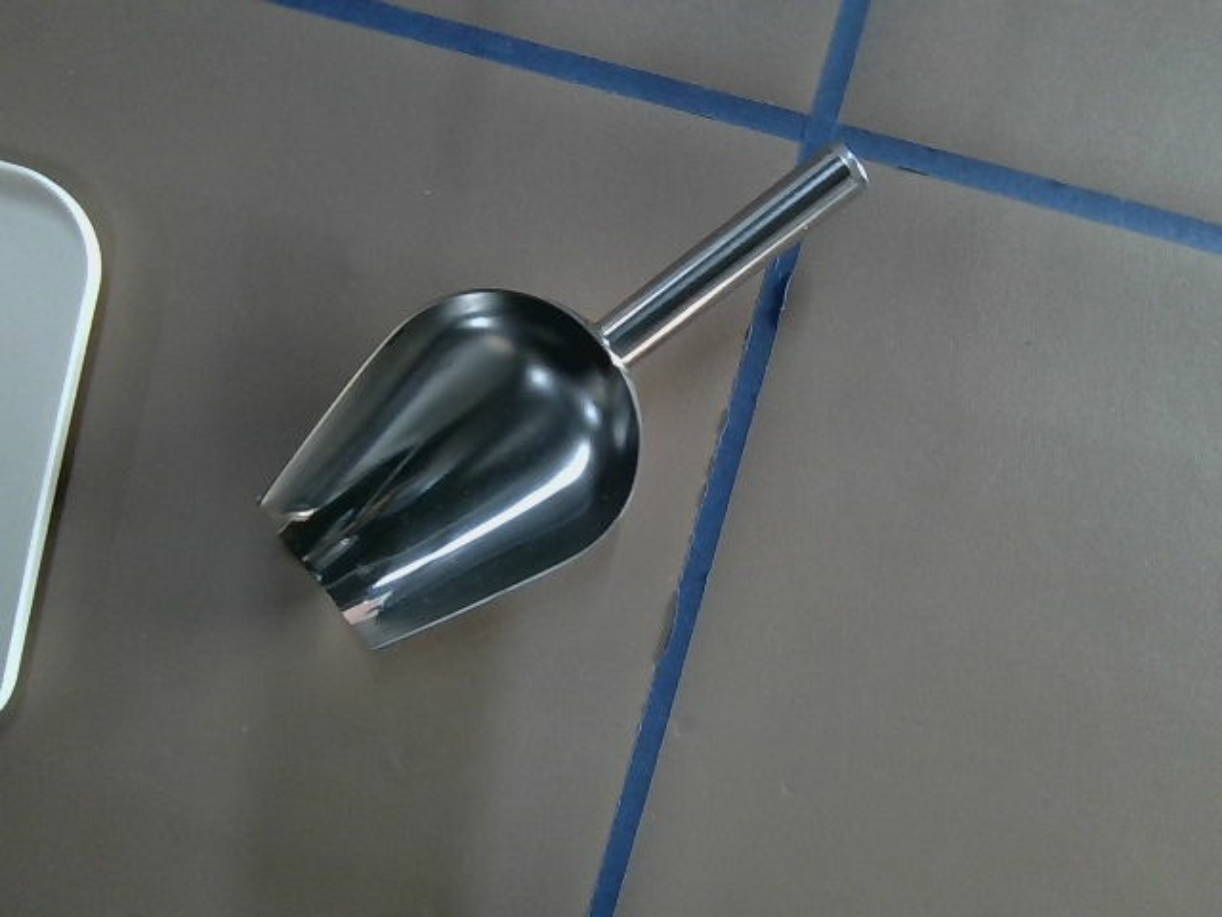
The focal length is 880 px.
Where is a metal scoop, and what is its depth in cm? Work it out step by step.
Pixel: (468, 463)
Endpoints: (319, 579), (846, 149)
Size in pixels = √((846 − 319)² + (579 − 149)²) = 680 px
Physical size ≈ 24.0 cm
Distance from the camera = focal length × physical size / size in pixels = 880 × 24.0 / 680 = 31.1 cm
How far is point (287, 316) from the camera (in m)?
0.33
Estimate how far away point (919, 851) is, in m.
0.35
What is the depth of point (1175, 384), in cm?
32.9
